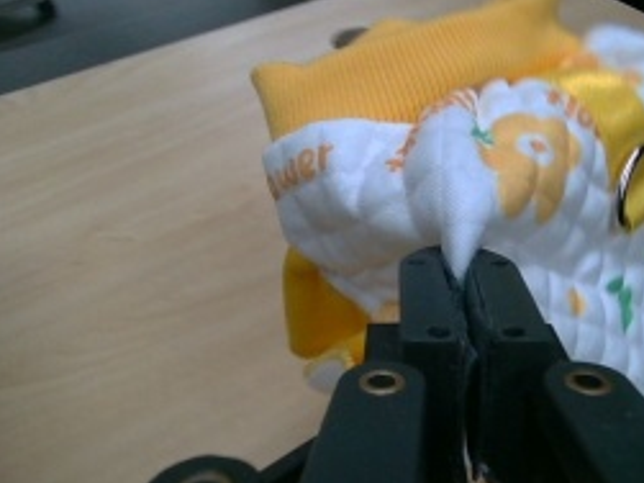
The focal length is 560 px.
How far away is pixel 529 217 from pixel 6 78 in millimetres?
1639

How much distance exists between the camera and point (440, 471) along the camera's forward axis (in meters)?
0.075

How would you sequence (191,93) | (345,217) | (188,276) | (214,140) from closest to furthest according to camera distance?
(345,217) < (188,276) < (214,140) < (191,93)

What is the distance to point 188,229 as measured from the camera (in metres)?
0.330

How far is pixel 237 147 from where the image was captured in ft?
1.240

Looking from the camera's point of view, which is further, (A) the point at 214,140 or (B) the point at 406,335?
(A) the point at 214,140

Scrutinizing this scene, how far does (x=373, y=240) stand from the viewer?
0.395ft

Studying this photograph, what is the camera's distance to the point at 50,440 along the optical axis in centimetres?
25.0

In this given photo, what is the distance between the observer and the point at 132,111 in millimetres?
410

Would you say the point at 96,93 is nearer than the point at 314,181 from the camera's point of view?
No

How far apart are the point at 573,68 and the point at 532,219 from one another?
0.198 feet

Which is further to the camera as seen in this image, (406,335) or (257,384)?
(257,384)

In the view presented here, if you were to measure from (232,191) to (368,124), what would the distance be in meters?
0.232

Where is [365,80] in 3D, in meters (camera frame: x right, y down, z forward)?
(0.012, -0.042, 0.147)

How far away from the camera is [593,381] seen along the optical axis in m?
0.064

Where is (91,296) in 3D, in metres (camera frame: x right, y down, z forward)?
(-0.117, 0.029, 0.301)

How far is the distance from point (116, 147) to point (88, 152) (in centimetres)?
1.7

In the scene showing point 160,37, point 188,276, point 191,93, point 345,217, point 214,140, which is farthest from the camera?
point 160,37

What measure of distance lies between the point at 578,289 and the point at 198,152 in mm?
296

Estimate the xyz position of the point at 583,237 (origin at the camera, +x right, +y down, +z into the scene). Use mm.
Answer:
(61, -1, 123)

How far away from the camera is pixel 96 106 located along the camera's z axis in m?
0.417

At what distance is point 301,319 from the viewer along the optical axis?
0.171 meters

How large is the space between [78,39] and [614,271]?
171.2 centimetres
